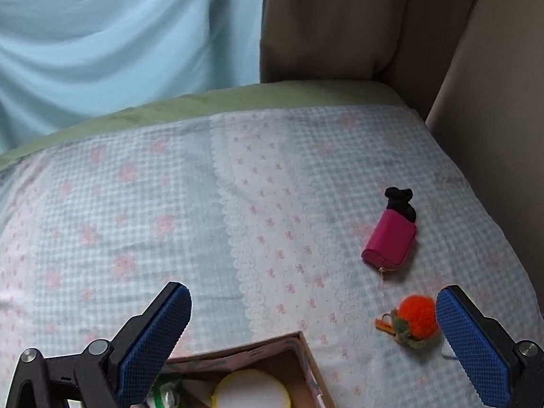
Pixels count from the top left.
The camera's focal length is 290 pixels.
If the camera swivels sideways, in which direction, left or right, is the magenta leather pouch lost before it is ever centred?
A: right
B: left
B: left
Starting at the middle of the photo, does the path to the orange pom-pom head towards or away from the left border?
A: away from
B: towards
A: away from
